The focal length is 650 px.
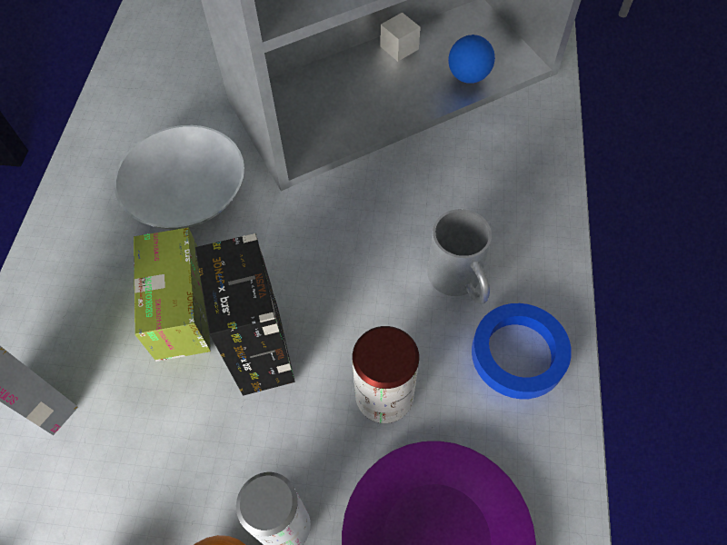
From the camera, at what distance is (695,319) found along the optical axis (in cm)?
162.3

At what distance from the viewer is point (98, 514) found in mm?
679

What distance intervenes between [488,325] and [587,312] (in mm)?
131

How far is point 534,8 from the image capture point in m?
0.945

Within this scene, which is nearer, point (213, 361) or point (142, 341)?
point (142, 341)

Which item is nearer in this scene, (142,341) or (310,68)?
(142,341)

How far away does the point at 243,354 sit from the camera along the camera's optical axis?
2.126ft

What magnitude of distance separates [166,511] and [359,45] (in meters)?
0.713

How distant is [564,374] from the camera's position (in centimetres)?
74.7

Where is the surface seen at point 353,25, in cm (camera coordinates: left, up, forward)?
(1.6, 36.9, 96.9)

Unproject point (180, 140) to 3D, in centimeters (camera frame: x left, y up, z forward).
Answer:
(25.4, 18.4, 89.8)

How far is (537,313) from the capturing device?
0.759m

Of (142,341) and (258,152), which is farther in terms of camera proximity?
(258,152)

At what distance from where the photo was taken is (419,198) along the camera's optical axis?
0.874m

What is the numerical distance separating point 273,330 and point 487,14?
68.7 cm

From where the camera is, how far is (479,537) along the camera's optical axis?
2.158ft

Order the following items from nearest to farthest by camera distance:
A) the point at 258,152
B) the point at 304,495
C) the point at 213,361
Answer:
the point at 304,495
the point at 213,361
the point at 258,152

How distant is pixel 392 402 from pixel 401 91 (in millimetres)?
498

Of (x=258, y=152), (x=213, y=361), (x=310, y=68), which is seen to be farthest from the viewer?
(x=310, y=68)

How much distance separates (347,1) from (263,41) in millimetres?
106

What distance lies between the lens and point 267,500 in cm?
55.5

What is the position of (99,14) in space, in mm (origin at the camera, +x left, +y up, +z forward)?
(911, 889, 2233)

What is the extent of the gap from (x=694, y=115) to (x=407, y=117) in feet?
4.643
